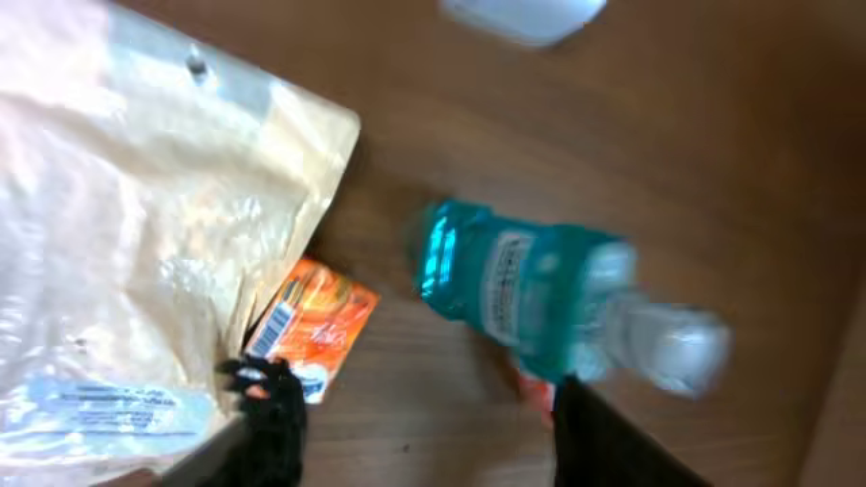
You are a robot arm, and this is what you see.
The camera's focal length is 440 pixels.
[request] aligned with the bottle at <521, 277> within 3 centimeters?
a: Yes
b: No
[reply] b
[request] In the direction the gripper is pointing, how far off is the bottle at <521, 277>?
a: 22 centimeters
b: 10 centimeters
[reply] b
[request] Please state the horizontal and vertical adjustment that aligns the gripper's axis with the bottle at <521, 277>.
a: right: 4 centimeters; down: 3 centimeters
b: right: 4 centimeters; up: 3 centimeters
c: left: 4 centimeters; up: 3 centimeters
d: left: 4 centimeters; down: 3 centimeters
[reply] a
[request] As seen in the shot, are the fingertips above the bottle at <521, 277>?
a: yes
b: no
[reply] b
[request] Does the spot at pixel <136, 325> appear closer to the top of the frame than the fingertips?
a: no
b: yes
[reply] b
